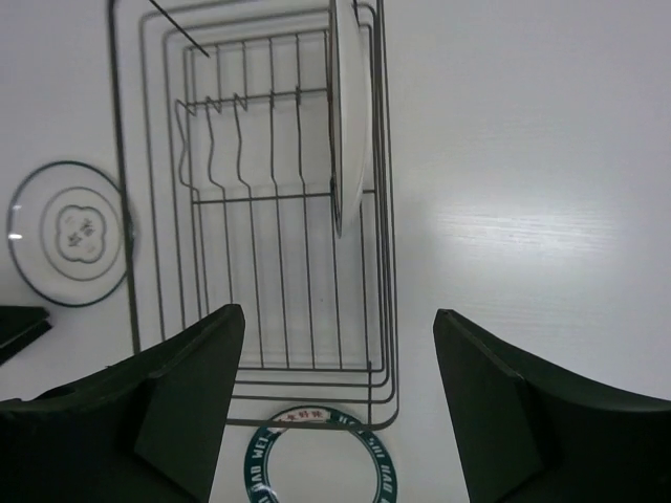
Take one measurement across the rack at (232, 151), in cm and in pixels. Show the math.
Actual size ~ 30.4 cm
Edges: (140, 219), (392, 209)
Apparent size = sqrt((392 - 140)**2 + (219 - 209)**2) = 252 px
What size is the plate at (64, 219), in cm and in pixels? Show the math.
Actual size ~ 18.2 cm
Edges: (60, 163), (70, 306)
Apparent size = sqrt((70 - 60)**2 + (306 - 163)**2) = 143 px
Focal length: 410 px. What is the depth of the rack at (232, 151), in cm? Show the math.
Depth = focal length * actual size / apparent size = 410 * 30.4 / 252 = 49.5 cm
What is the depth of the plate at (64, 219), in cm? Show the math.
Depth = focal length * actual size / apparent size = 410 * 18.2 / 143 = 52.2 cm
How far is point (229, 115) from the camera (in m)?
0.470
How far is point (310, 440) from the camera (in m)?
0.480
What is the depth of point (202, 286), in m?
0.492
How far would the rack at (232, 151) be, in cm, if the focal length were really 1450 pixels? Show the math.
Depth = focal length * actual size / apparent size = 1450 * 30.4 / 252 = 174.9 cm
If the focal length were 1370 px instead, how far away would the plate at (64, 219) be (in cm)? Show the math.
Depth = focal length * actual size / apparent size = 1370 * 18.2 / 143 = 174.4 cm
